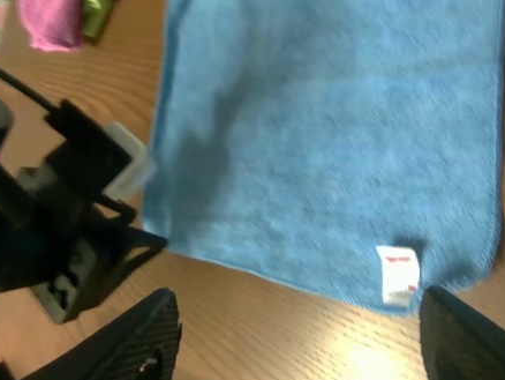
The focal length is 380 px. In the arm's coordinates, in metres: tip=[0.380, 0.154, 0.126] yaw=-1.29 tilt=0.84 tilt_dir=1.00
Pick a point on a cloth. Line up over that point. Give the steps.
Cloth: at (326, 140)
Spot straight below the gripper: (439, 277)
Gap right in the picture ≈ -0.069 m
Gap up in the picture ≈ 0.085 m
Picture right, in the arm's axes = (cos(yaw), sin(yaw)) = (cos(-1.29), sin(-1.29)) = (0.277, -0.961)
Picture up, in the arm's axes = (-sin(yaw), cos(yaw)) = (0.961, 0.277)
Move = gap right · picture right + gap up · picture up = -0.069 · (0.277, -0.961) + 0.085 · (0.961, 0.277) = (0.063, 0.090) m
Goal = tip + move = (0.380, 0.154) + (0.063, 0.090) = (0.443, 0.244) m
Distance to move = √(0.063² + 0.090²) = 0.110 m
Lined up before the move (within 0.02 m)? 0.110 ≥ 0.02, so no
